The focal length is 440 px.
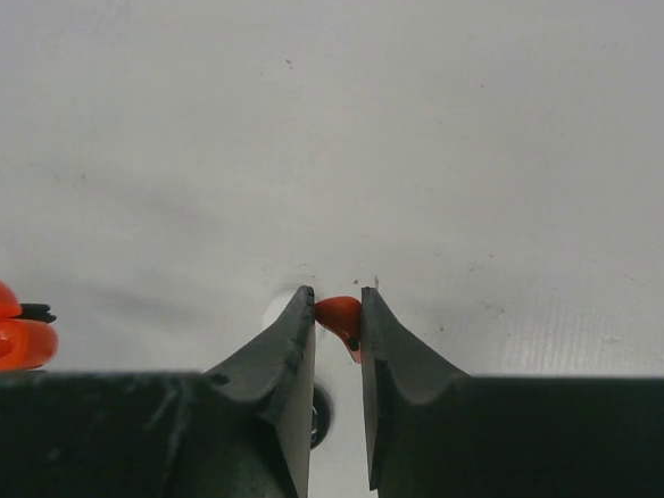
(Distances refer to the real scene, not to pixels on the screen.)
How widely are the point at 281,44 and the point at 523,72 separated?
0.696 feet

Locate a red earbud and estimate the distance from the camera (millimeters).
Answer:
[340,312], 148 millimeters

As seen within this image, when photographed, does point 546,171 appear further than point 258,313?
No

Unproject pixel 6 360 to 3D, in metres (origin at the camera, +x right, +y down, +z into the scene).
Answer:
(-0.129, 0.044, 0.177)

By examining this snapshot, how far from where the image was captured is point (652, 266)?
27.9 centimetres

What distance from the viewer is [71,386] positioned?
35 millimetres

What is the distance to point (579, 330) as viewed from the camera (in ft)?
0.94

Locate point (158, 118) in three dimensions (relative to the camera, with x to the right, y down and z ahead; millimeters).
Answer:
(-168, -127, 432)

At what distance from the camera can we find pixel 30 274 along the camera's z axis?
445 millimetres

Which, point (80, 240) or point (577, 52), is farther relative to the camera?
point (80, 240)

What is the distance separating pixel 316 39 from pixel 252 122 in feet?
0.31

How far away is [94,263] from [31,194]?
122 millimetres

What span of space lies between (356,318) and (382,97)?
0.861 ft

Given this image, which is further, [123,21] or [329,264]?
[123,21]

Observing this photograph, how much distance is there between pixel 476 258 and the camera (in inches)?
12.40

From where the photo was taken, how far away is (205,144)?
40.8 centimetres

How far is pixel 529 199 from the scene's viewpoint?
0.31 metres

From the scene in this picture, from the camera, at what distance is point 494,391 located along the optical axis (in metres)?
0.03
